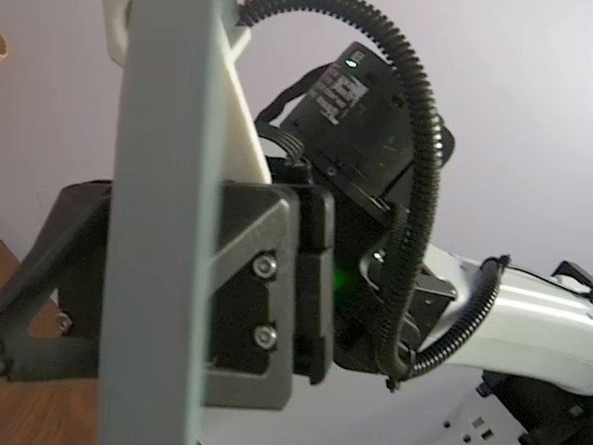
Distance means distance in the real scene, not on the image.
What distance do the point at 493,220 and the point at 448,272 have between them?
1.305ft

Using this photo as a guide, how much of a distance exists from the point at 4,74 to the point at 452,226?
562 mm

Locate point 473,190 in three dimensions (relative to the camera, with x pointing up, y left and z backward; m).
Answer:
(0.037, -0.187, -0.740)

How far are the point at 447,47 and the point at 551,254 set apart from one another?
0.795ft

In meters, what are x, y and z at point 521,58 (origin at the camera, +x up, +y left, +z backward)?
(0.169, -0.232, -0.714)

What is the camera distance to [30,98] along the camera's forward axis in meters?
0.69

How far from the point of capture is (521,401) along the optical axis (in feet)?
1.69

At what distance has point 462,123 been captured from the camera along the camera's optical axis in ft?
2.37

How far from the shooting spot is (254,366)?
0.19 meters

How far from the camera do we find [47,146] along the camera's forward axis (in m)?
0.71

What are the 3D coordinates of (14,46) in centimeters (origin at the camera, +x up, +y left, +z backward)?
(20.2, 35.0, -67.8)

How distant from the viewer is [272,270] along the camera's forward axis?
185 millimetres

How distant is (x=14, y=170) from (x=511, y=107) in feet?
1.92

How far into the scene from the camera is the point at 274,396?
18.9cm

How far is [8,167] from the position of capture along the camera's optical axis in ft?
2.32

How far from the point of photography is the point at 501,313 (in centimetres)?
38.7

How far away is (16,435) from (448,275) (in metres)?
0.39
